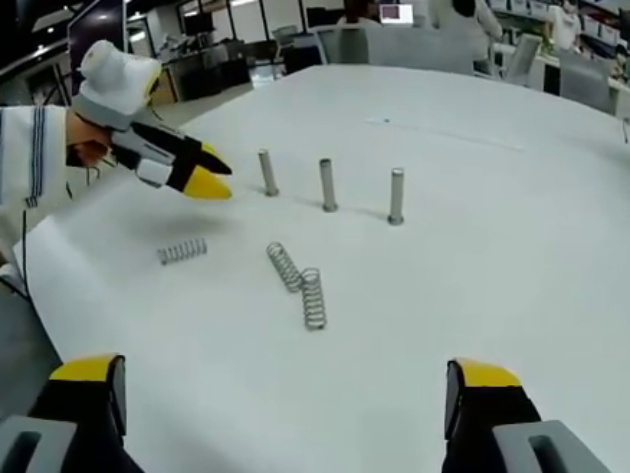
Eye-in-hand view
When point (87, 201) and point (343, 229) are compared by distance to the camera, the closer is point (343, 229).
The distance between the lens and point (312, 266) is 0.270 m.
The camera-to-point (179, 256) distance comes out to 0.296 m.
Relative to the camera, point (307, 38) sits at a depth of 4.242 m.
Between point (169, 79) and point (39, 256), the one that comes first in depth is point (39, 256).
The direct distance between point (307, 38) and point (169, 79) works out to 2.376 m.
